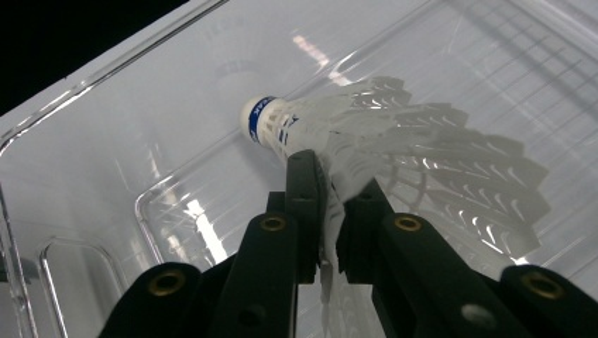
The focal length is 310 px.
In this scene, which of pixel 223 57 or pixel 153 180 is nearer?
pixel 153 180

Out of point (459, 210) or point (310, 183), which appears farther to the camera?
point (459, 210)

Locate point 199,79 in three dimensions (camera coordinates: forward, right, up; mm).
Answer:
(203, -65, 59)

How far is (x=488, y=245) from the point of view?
133mm

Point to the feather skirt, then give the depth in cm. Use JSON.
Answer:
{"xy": [394, 141], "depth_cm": 14.5}

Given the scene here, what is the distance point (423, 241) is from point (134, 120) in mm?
197

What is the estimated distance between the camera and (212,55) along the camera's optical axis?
0.21m

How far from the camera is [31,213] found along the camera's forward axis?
191mm

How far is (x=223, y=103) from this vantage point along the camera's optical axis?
19.2 centimetres

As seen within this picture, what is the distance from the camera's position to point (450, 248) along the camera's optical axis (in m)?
0.06

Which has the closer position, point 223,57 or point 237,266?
point 237,266

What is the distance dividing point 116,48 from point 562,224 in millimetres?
294

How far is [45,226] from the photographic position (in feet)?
0.61

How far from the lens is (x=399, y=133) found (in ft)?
0.48

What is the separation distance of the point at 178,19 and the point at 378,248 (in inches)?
9.02

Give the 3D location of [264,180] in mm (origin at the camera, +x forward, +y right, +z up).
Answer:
(168, -19, -7)

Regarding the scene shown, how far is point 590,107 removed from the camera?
15.0 centimetres

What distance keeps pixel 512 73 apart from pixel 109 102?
0.25 m
